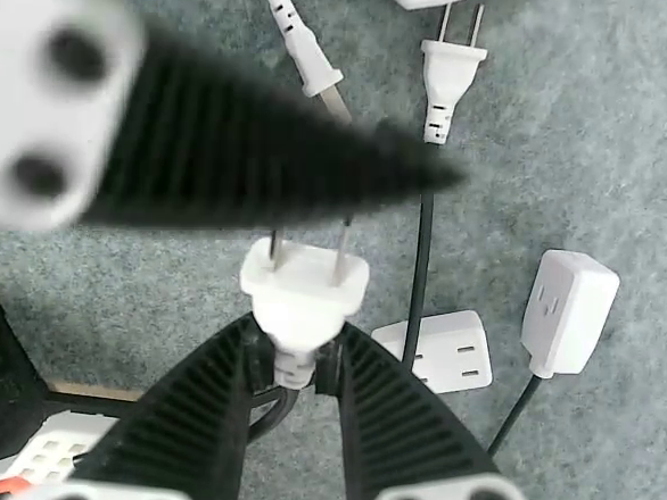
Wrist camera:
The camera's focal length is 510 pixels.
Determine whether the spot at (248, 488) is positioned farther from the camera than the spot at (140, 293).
yes

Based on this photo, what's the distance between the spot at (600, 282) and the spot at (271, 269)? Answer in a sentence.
In the real scene, the spot at (600, 282) and the spot at (271, 269) are separated by 15.9 centimetres, point to point.

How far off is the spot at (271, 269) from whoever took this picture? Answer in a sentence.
The spot at (271, 269) sits 10.5 centimetres from the camera.

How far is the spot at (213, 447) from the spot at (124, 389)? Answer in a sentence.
The real-world distance between the spot at (213, 447) and the spot at (124, 389) is approximately 16.7 centimetres.

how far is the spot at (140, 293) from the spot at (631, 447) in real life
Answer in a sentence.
The vector from the spot at (631, 447) to the spot at (140, 293) has a length of 25.9 centimetres.

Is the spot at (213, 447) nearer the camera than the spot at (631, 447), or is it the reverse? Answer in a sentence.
Comparing the spot at (213, 447) and the spot at (631, 447), the smaller distance from the camera belongs to the spot at (213, 447).

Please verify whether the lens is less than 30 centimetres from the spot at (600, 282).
yes

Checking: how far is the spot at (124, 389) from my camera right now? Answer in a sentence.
The picture puts the spot at (124, 389) at a depth of 23.2 centimetres.

